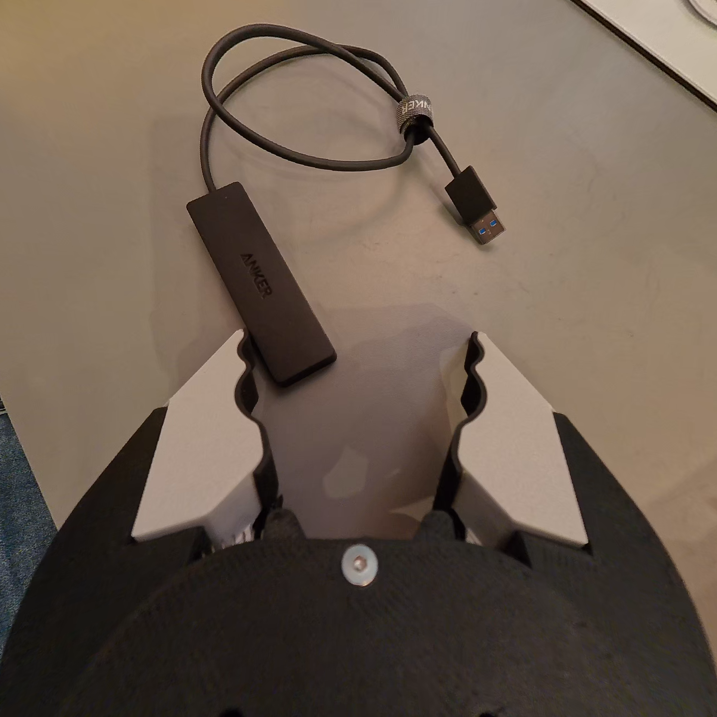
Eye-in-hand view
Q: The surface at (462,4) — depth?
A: approximately 20.0cm
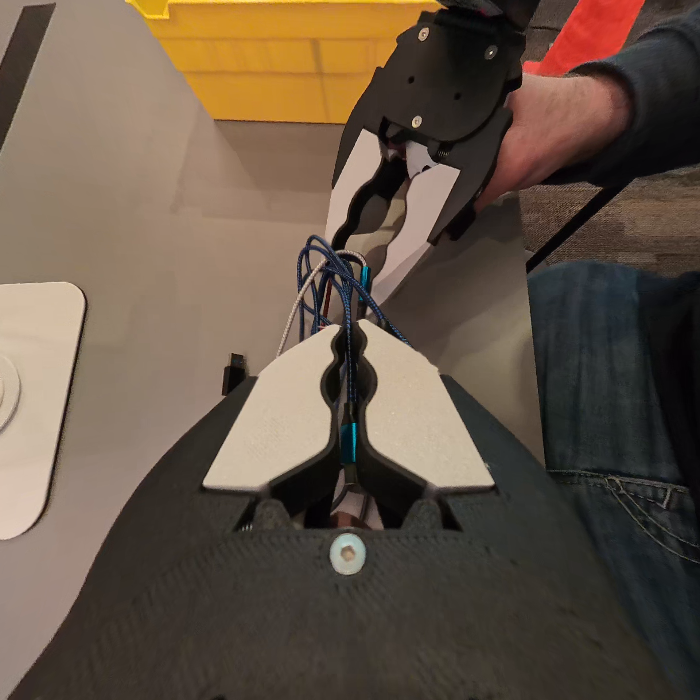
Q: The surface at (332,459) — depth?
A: approximately 7.3cm
